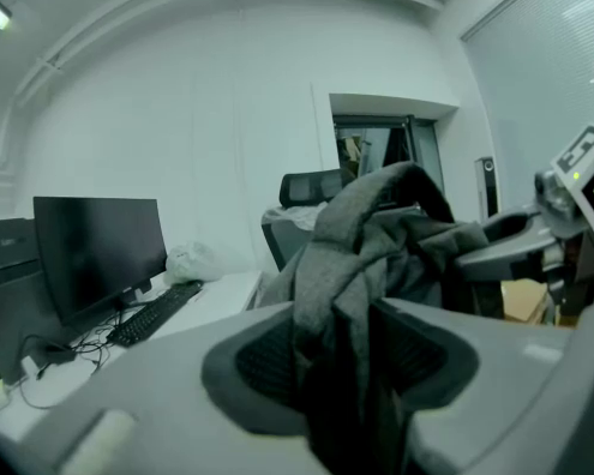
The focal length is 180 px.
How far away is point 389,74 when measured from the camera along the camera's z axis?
33.28 inches

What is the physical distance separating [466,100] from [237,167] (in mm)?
1753

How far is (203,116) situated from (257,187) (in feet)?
1.874

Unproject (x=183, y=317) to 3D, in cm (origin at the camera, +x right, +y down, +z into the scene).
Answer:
(-40.1, 28.2, 58.7)

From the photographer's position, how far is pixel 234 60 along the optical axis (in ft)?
2.789

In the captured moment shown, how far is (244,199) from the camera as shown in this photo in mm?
999

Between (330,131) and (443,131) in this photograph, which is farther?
(443,131)

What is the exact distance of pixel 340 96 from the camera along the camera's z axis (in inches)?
35.51

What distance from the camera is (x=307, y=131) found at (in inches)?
36.46

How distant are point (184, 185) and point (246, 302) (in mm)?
787

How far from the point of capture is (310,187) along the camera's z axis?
2.527 ft

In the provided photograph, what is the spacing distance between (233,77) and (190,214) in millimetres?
884

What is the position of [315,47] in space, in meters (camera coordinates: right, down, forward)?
(0.063, -1.258, 0.824)

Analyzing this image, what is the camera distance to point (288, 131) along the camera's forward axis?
92.9 cm

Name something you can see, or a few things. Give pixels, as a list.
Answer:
- bag (360, 257)

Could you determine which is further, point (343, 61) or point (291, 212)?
point (343, 61)

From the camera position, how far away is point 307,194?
2.493ft
